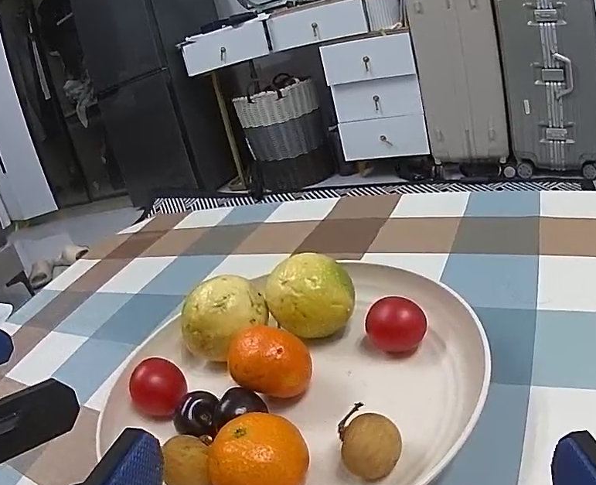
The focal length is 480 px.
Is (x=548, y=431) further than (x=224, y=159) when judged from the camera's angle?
No

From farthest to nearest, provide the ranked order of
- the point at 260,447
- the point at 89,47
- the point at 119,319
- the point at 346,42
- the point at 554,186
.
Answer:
the point at 89,47, the point at 346,42, the point at 554,186, the point at 119,319, the point at 260,447

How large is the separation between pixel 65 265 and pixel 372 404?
2071 millimetres

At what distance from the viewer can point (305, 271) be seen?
0.26 m

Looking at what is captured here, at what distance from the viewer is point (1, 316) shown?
28.05 inches

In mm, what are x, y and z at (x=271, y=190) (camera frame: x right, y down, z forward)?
(-115, -225, 2054)

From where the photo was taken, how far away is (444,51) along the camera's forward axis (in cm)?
150.4

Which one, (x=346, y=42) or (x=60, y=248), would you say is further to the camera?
(x=60, y=248)

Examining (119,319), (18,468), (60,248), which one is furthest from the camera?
(60,248)

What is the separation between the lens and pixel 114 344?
340 millimetres

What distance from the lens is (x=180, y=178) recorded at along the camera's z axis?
225.1 centimetres

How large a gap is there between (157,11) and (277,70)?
670 millimetres

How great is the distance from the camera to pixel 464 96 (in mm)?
1554

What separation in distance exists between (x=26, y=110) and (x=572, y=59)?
2.93 metres

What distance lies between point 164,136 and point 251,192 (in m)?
0.53

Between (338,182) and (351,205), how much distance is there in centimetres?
150.3

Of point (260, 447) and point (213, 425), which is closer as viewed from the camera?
point (260, 447)

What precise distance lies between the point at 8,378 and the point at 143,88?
78.64 inches

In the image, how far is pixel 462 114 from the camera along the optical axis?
1.59 m

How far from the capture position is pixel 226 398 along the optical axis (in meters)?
0.21

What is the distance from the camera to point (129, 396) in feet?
0.80

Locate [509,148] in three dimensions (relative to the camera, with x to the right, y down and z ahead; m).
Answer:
(0.747, -0.359, 1.574)

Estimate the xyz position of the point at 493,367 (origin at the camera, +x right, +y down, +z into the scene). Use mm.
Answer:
(97, 61, 217)
